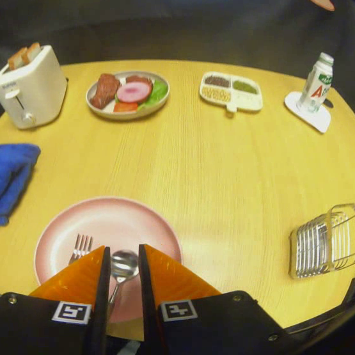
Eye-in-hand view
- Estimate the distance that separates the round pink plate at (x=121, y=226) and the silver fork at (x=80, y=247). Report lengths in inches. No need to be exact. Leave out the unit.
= 3
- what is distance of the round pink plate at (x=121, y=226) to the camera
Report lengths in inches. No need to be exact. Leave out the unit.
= 11
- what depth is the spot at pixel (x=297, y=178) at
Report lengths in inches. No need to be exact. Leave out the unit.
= 14
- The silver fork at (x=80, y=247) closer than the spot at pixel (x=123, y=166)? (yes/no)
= Yes.
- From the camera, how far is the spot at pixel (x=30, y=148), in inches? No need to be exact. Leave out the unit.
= 13
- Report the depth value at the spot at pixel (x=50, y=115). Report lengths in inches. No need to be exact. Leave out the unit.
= 16
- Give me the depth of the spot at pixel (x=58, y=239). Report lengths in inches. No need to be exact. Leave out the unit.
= 10
